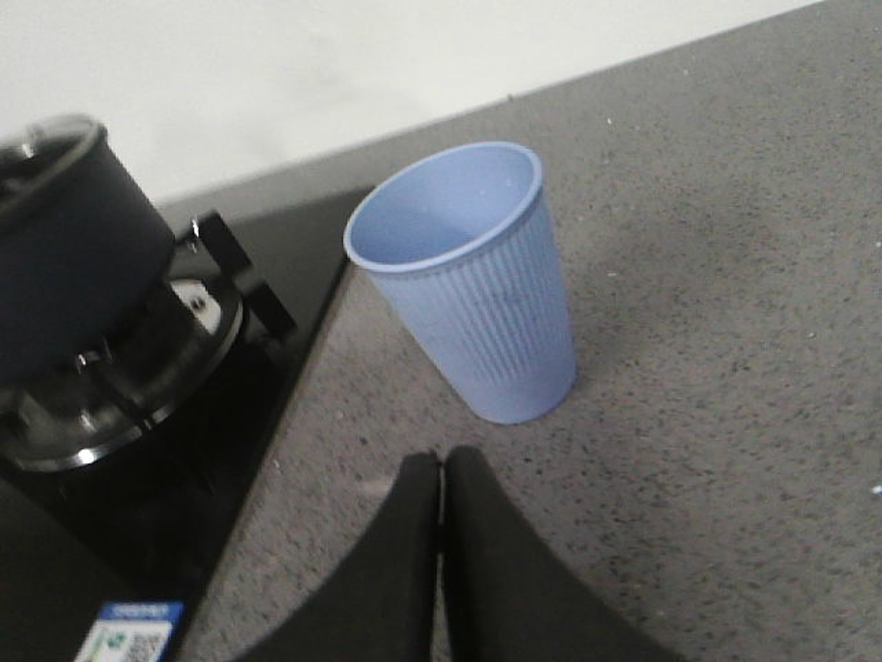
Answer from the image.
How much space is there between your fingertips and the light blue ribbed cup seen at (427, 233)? Around 191 millimetres to the light blue ribbed cup seen at (427, 233).
